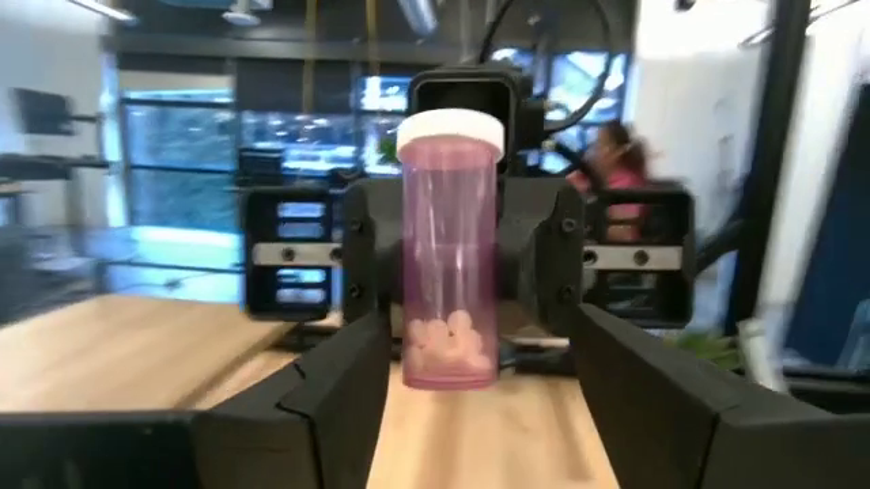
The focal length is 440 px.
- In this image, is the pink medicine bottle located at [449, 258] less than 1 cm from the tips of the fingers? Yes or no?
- No.
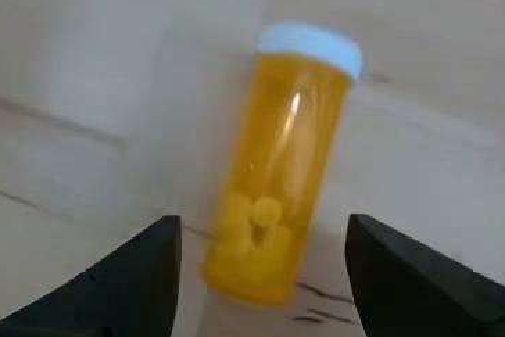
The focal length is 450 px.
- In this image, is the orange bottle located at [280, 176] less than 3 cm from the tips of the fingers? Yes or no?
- Yes.
